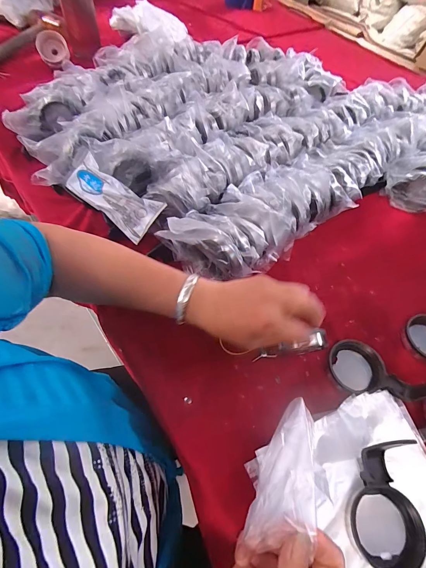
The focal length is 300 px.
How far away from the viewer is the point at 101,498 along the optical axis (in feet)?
0.825

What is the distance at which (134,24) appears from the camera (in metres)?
0.893

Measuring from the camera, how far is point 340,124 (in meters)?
0.645

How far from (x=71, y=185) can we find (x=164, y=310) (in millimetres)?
318

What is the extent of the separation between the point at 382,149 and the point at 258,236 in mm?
367

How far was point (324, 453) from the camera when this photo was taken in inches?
13.31

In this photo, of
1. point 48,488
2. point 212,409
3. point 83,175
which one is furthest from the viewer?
point 83,175

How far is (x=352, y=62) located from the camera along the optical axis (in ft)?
3.811

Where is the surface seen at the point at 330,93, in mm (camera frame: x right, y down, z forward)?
(292, -472, 745)

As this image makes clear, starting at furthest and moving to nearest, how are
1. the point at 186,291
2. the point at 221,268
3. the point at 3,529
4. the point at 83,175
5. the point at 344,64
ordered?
the point at 344,64
the point at 83,175
the point at 221,268
the point at 186,291
the point at 3,529

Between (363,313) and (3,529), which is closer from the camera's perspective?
(3,529)

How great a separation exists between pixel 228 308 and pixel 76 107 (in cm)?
54.8

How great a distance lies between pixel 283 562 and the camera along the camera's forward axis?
0.719 ft

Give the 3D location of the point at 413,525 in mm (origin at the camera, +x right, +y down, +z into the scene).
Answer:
(197, 238, 296)

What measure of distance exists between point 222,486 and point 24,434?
0.715 feet

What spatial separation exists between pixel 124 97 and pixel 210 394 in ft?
1.839

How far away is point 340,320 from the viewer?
45.5cm

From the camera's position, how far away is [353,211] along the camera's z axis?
589 mm

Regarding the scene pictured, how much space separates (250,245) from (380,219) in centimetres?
32.1

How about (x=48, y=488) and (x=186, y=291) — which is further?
(x=186, y=291)

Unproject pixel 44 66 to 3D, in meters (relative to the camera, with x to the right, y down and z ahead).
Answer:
(-0.431, -0.555, 0.770)

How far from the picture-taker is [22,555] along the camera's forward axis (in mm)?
198
